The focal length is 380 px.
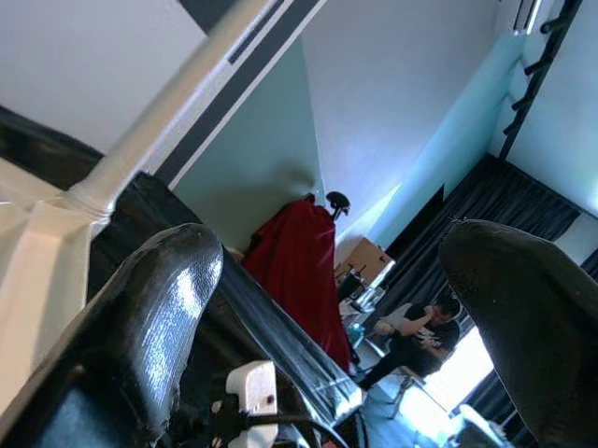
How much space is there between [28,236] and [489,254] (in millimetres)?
426

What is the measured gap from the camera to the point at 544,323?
67mm

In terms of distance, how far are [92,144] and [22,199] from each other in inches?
15.09

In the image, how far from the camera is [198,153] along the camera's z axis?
0.987 meters

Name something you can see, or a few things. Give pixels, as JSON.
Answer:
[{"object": "seated person", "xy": [416, 336]}]

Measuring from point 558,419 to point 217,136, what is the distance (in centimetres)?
109.9

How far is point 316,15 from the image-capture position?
108.4cm

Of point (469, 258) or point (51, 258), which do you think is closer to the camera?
point (469, 258)

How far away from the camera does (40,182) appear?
18.50 inches

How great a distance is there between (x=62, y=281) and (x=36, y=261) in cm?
3.1

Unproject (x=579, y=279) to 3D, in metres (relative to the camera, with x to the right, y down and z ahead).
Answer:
(0.048, 0.010, 0.067)

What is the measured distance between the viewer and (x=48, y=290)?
327mm

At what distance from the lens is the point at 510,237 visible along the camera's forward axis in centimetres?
8.2

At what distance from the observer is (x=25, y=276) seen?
32.3 cm

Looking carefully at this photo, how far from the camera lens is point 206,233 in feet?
0.309

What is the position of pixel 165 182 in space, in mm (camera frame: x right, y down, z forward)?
(-349, -98, 966)

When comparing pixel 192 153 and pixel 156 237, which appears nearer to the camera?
pixel 156 237
